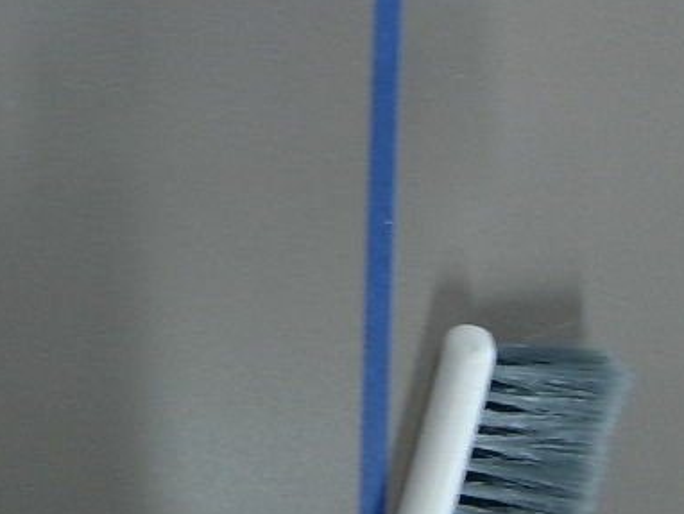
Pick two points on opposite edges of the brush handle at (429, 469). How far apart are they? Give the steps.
Real size ≈ 1.8 cm
Edge pixels: (410, 464), (462, 479)
Apparent size = sqrt((462 - 410)^2 + (479 - 464)^2) = 54 px
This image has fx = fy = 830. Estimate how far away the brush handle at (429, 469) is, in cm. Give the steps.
Distance = focal length * real size / apparent size = 830 * 1.8 / 54 = 27.7 cm
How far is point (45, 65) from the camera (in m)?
0.293
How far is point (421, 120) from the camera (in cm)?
30.3
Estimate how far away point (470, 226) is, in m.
0.305
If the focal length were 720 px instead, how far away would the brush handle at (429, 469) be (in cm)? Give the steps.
Distance = focal length * real size / apparent size = 720 * 1.8 / 54 = 24.0 cm
